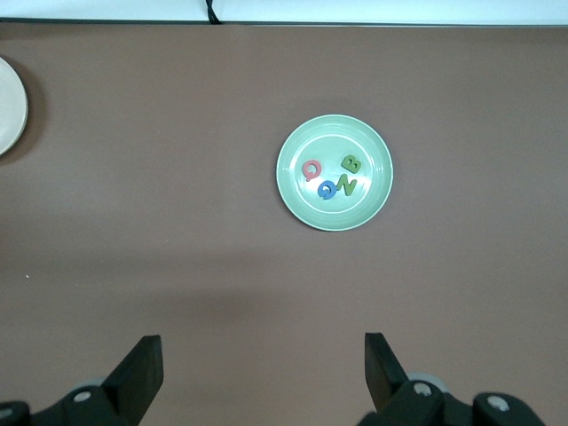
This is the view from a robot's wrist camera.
I'd like the distance from the camera to the green plate at (293, 190). (Unit: cm) Round it. -> I'd estimate 59 cm.
Give me the depth of point (238, 327). (Unit: cm) Round it. -> 60 cm.
Estimate how far from the lens point (510, 82) is. (Unit: cm) Round it. -> It's 61 cm away.
please estimate depth for point (307, 173)
(Unit: cm) Round it. -> Point (307, 173) sits about 60 cm away.
So how far away from us is point (59, 165) in this picture (cm)? Round it. -> Looks like 60 cm.
How far away does point (490, 241) sit from the point where this was shot (cm)? Round it. -> The camera is 60 cm from point (490, 241).
